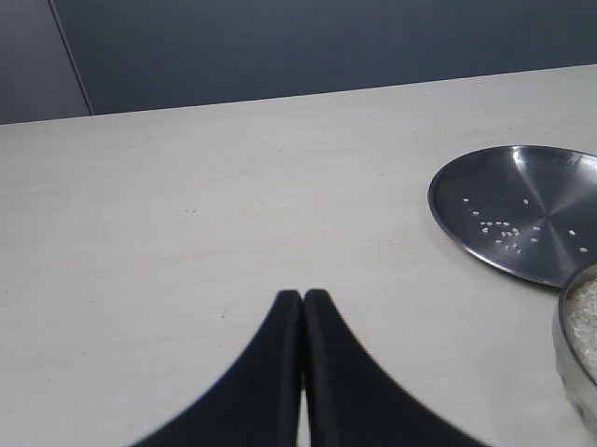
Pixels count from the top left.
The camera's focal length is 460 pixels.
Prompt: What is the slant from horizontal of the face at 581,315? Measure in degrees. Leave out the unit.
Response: 17

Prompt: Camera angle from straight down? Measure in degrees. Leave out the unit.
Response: 52

